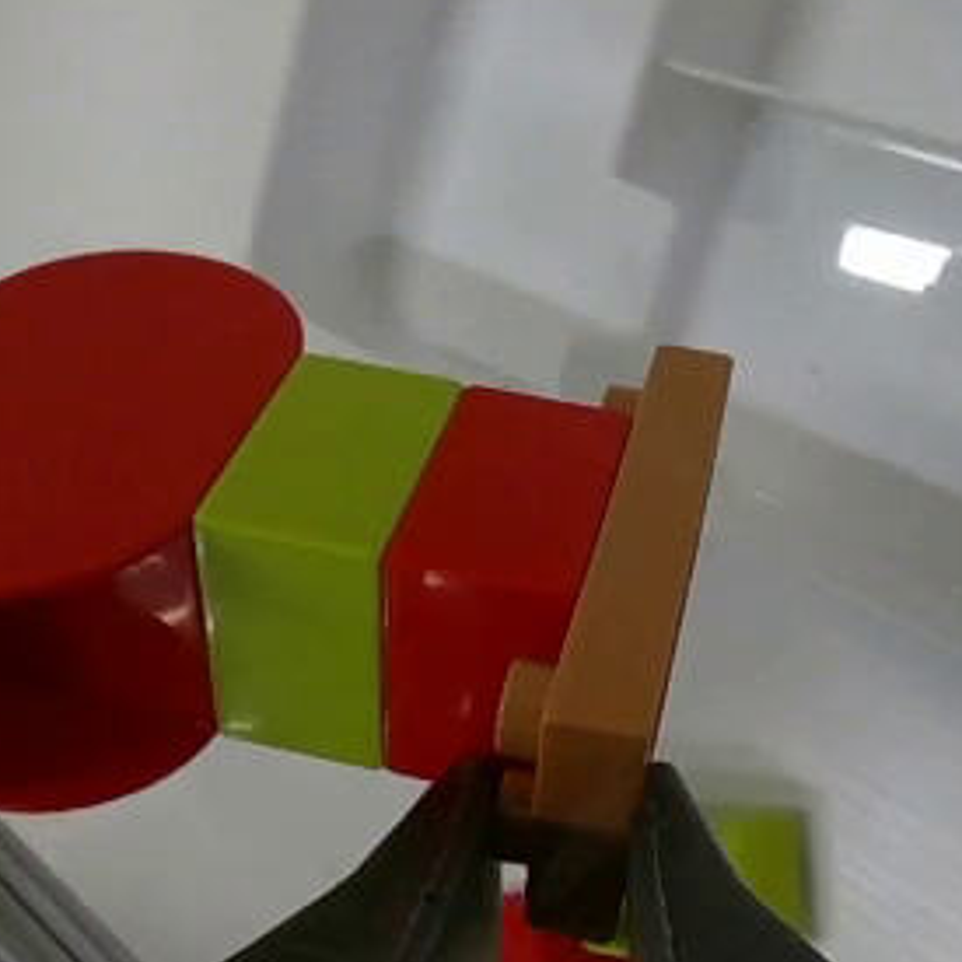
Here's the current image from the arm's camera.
<question>If my eyes are on the lime green brick at (295, 522) and I'm where the camera is, should I glance left or right to spot the red lego at (491, 547)?</question>
<answer>right</answer>
<question>Would choosing the red lego at (491, 547) be an error if the request was for whichever of the red lego at (491, 547) and the lime green brick at (295, 522) is further right in the image?</question>
<answer>no</answer>
